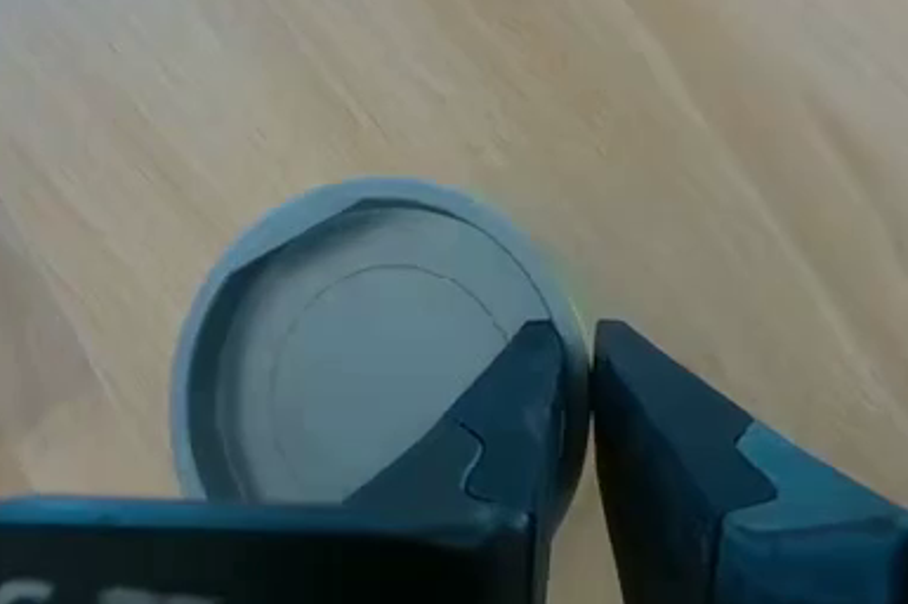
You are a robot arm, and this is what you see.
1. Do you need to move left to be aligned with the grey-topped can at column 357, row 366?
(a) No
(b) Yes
b
